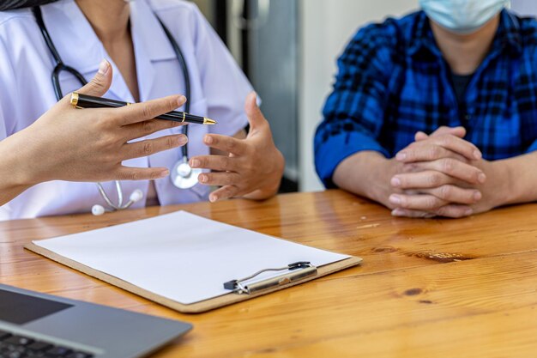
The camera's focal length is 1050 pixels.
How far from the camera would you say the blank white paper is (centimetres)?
113
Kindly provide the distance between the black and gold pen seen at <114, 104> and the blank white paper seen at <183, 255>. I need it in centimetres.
18
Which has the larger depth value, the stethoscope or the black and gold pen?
stethoscope
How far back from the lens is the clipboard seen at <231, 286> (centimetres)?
101
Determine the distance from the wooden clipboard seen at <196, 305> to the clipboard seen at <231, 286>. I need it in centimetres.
5
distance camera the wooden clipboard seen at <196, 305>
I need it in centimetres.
98
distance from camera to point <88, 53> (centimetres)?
142
